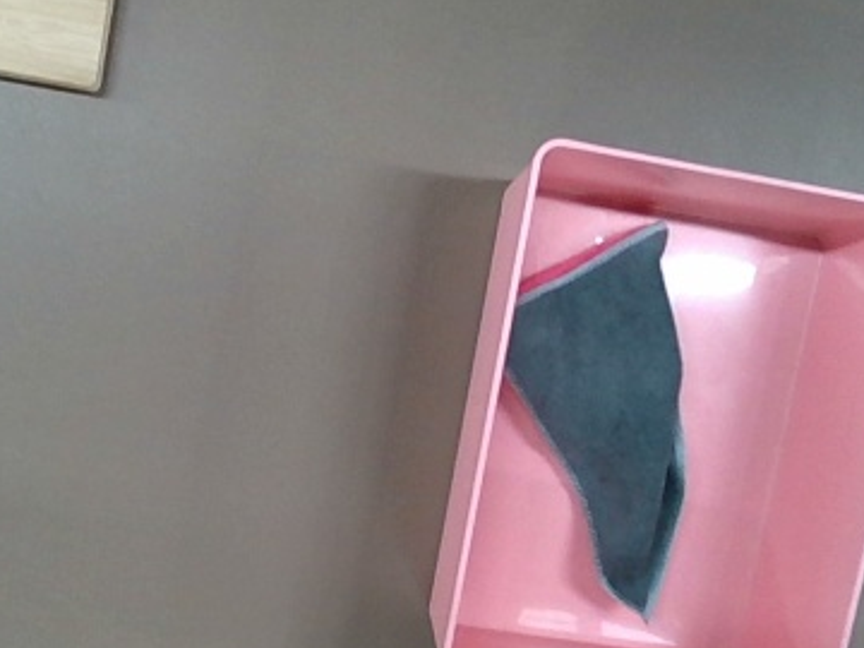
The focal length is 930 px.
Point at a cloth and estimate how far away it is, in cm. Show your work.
Pixel: (608, 394)
Edge pixels: (582, 263), (618, 599)
Span in the image = √((618 − 582)² + (599 − 263)²) = 338 px
Actual span ≈ 22.8 cm
Distance from the camera = focal length × actual span / span in the image = 930 × 22.8 / 338 = 62.7 cm
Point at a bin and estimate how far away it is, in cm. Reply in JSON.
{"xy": [858, 478], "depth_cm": 55.6}
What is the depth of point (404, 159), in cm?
59.9
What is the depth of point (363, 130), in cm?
59.6
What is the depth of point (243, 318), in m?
0.606
